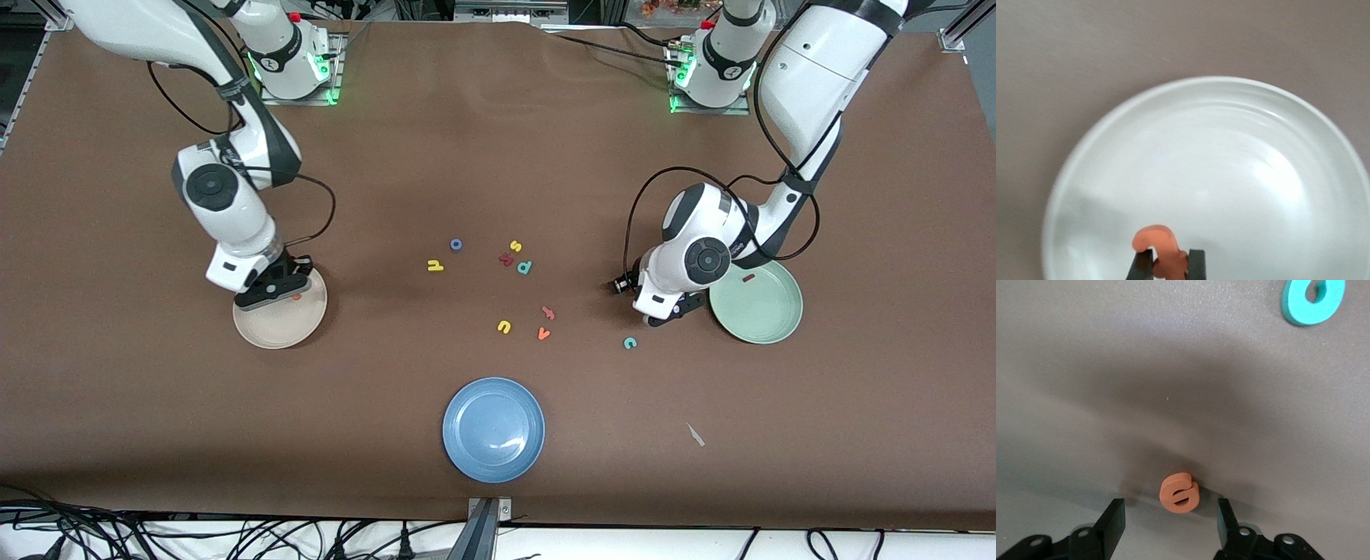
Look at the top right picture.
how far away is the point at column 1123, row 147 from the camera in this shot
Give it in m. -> 0.208m
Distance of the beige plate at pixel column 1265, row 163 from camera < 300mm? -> Yes
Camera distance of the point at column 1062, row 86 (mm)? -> 218mm
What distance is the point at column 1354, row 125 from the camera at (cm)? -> 23.6cm
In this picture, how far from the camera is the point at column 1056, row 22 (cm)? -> 21.7cm
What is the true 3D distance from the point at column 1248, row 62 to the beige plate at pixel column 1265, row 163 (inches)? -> 2.7in
